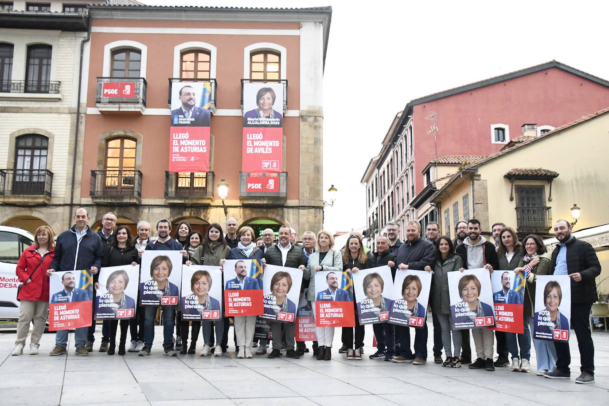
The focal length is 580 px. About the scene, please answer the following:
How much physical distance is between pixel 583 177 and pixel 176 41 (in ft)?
64.8

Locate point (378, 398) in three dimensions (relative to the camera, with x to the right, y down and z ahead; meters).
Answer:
(0.72, 1.89, 5.61)

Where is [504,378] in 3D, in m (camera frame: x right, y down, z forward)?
(2.48, 2.18, 7.19)

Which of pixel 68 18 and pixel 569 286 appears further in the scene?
pixel 68 18

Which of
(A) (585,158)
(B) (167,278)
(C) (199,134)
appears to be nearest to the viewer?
(B) (167,278)

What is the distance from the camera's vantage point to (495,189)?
89.4 ft

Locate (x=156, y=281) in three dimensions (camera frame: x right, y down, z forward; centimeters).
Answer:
(-223, 118, 871)

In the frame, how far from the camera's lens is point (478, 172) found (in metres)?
27.2

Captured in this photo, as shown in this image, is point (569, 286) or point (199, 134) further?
point (199, 134)

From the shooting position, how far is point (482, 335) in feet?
26.6

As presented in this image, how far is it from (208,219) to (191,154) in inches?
107

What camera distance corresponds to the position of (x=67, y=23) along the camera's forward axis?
80.0ft

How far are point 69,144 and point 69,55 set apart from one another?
3.90 m

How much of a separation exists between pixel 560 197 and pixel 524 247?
818 inches

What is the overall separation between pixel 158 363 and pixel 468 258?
4631mm

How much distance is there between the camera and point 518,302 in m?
7.89

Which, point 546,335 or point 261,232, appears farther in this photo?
point 261,232

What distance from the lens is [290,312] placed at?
28.6 feet

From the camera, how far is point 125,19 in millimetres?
24953

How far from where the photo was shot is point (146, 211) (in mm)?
23547

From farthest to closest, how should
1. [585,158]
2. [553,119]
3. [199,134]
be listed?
[553,119] > [585,158] > [199,134]

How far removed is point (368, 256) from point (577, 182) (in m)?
21.8

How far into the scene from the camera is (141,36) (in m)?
24.9
